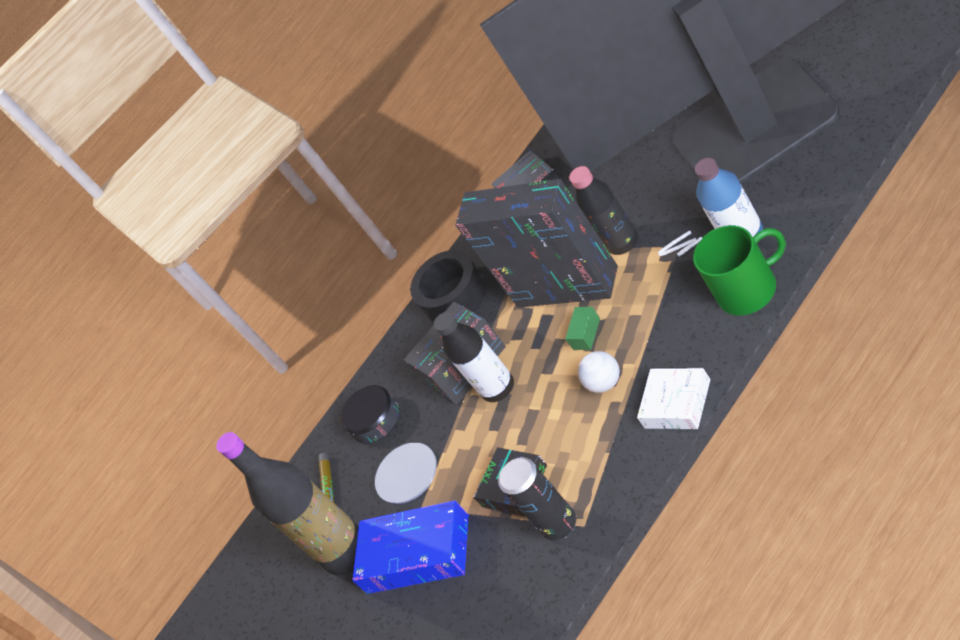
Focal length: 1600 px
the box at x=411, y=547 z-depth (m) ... 2.15
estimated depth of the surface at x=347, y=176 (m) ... 4.12
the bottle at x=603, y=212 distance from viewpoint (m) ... 2.28
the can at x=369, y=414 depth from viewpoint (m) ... 2.34
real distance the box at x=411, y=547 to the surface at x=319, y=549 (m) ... 0.13
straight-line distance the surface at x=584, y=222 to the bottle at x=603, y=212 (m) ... 0.04
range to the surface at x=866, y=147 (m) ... 2.25
